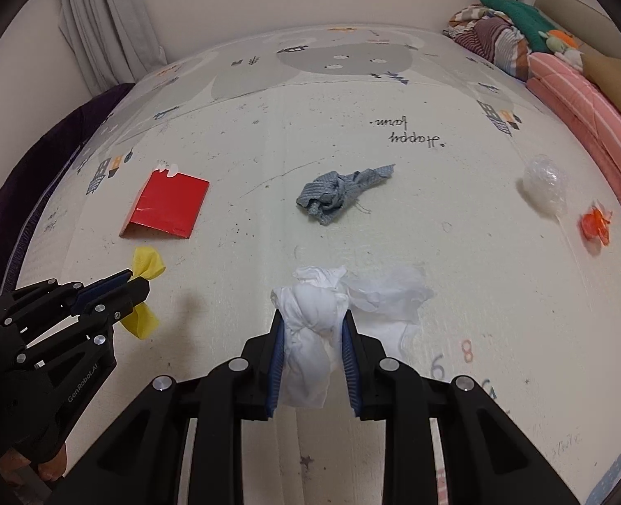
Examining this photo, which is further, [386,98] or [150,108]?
[150,108]

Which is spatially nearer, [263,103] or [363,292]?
[363,292]

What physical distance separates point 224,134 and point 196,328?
297mm

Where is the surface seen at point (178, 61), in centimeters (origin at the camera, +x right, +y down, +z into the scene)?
(-65.0, -94.3, 84.6)

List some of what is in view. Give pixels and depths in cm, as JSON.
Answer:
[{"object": "white crumpled cloth wad", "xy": [313, 307], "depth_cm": 10.8}]

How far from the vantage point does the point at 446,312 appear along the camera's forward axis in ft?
0.679

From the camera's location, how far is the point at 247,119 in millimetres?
363

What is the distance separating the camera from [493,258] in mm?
224

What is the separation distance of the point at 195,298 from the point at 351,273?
0.159 m

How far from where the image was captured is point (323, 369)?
10.3cm

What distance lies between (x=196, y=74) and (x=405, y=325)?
89.0 centimetres

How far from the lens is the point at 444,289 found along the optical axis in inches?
8.56

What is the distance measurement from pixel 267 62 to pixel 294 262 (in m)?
0.627

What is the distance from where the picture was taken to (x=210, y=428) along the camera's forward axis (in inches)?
1.92

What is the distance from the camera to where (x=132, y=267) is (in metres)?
0.153

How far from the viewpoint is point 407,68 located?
0.452 meters

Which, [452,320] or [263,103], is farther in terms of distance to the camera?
[263,103]

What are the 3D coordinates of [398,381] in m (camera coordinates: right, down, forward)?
(0.027, 0.039, 0.066)
